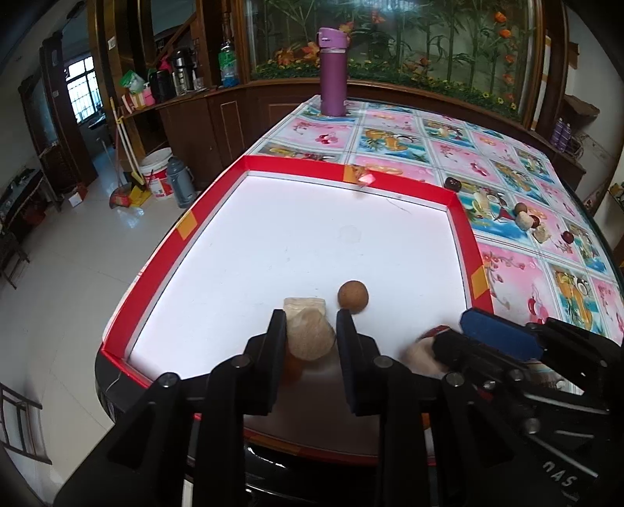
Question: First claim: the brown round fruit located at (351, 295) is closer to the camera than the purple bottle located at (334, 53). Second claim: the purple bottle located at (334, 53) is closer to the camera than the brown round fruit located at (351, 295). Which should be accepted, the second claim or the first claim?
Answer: the first claim

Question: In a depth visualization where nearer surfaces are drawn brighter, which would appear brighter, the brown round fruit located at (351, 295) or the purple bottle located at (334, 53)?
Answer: the brown round fruit

